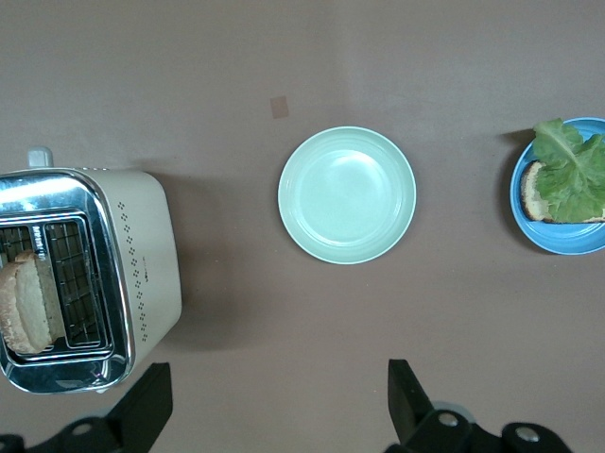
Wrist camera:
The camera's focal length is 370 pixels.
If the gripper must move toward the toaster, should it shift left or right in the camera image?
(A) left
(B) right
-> (A)
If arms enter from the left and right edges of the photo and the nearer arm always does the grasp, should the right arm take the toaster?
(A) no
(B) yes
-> (A)
